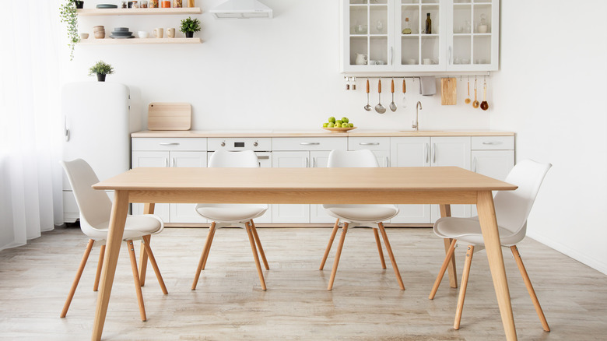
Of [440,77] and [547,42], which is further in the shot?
[440,77]

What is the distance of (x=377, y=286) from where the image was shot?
2.97 metres

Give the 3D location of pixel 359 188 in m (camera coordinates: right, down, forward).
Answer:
(0.25, 0.08, 2.24)

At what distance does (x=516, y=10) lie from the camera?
449cm

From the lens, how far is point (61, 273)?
10.7 feet

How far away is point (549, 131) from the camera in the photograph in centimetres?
395

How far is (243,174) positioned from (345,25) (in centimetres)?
258

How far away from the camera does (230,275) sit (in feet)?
10.5

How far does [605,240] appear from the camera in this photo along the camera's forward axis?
129 inches

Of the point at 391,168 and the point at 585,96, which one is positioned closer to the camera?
the point at 391,168

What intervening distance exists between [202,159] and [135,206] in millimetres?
794

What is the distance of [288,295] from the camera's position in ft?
9.33

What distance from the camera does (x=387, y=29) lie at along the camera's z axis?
4773 mm

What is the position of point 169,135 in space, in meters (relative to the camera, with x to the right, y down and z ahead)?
(-1.25, -0.32, 4.59)

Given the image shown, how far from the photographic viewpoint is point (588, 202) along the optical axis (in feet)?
11.3

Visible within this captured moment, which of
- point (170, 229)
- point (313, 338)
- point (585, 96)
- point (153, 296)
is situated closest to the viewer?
point (313, 338)

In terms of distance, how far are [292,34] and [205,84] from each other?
1.05 metres

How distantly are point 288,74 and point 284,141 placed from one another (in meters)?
0.91

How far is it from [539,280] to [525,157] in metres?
1.58

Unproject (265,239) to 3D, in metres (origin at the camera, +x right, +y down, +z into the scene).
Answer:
(-0.32, 0.59, 4.20)

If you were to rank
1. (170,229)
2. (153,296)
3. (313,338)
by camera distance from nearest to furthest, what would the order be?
1. (313,338)
2. (153,296)
3. (170,229)

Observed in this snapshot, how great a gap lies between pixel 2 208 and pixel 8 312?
1.71 m

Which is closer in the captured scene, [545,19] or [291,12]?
[545,19]
